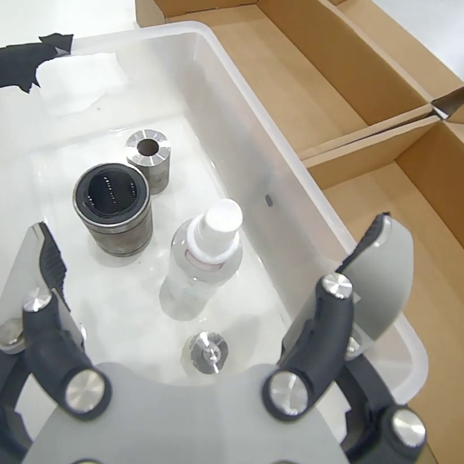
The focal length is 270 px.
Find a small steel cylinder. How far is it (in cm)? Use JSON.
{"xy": [111, 198], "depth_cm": 21.4}
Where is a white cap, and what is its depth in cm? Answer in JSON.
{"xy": [212, 238], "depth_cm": 10.9}
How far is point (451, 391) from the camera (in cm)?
20.8
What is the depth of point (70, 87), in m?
0.224
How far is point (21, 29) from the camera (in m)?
0.356
